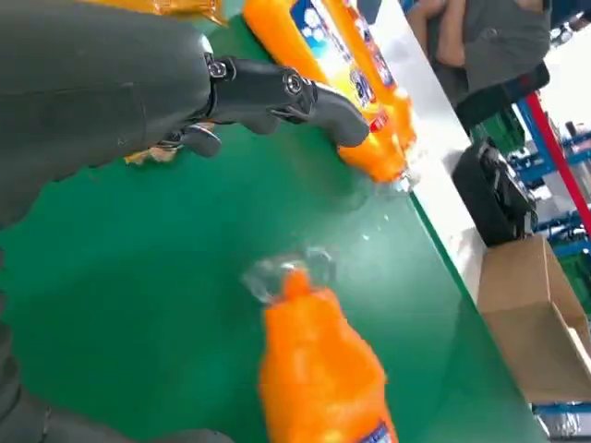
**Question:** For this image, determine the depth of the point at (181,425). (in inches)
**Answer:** Its depth is about 9.5 in.

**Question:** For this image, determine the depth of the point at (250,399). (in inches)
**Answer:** Its depth is about 11.3 in.

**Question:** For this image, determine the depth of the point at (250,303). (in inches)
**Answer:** Its depth is about 12.6 in.

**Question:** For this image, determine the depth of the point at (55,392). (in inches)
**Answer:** Its depth is about 7.8 in.

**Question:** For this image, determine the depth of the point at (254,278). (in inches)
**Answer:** Its depth is about 12.7 in.

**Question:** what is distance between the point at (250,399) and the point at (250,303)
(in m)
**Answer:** Roughly 0.072 m.

